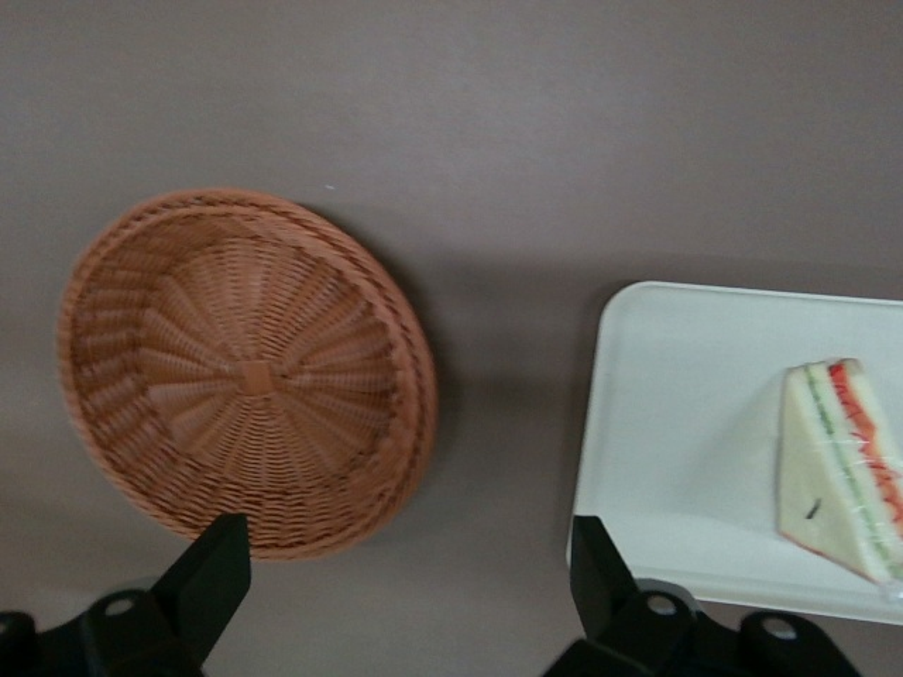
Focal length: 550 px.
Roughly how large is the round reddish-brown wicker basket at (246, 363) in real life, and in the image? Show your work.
Actual size ≈ 28.9 cm
Edge pixels: (105, 232), (390, 517)
Apparent size = √((390 - 105)² + (517 - 232)²) = 403 px
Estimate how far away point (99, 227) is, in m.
0.437
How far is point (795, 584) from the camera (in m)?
0.453
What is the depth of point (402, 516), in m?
0.479
